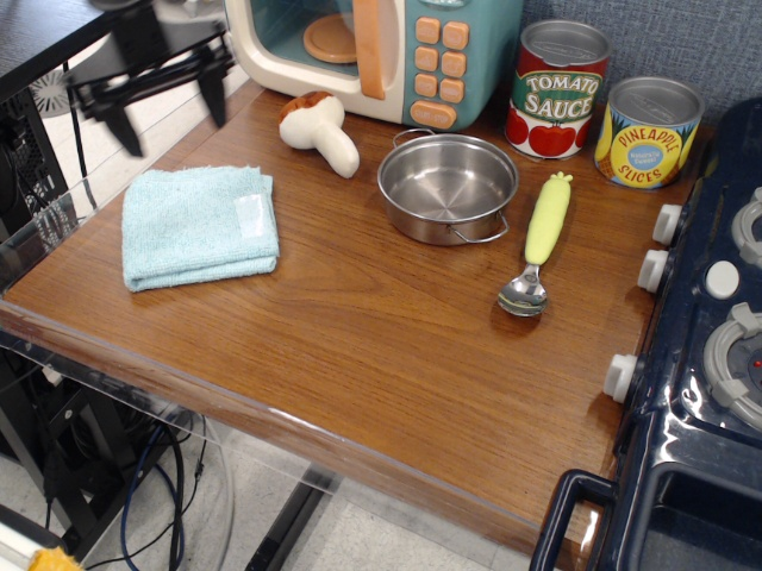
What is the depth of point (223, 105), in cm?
47.0
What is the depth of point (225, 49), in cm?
45.2
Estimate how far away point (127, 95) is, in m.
0.444
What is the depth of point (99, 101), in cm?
43.1
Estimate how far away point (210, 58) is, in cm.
44.6
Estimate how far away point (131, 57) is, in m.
0.418
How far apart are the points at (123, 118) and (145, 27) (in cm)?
6.1
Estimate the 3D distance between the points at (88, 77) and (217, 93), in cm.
7.7
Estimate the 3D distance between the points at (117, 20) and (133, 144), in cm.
8.6
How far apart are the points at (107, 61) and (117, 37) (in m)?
0.028
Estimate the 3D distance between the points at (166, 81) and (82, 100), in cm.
5.0
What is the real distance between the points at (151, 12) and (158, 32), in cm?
1.3
